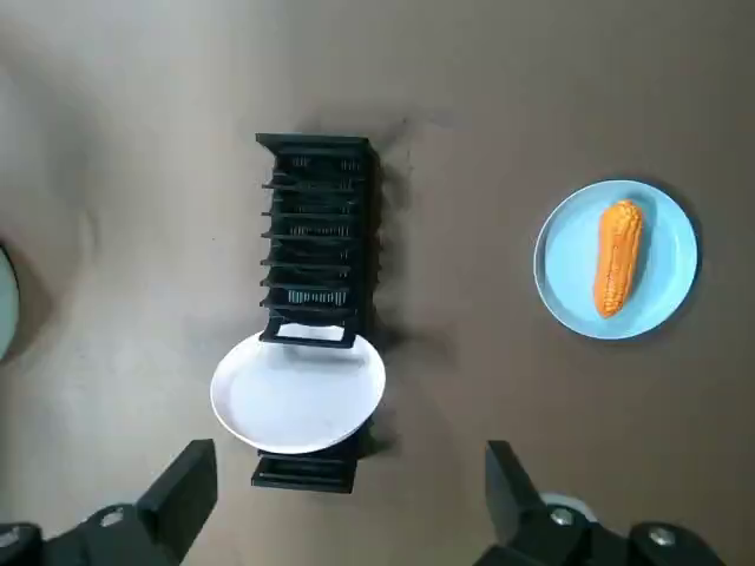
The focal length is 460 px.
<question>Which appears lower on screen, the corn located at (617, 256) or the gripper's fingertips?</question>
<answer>the gripper's fingertips</answer>
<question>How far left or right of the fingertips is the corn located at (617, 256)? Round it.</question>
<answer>27cm to the right</answer>
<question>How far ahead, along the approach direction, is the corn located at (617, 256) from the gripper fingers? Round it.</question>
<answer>35cm</answer>
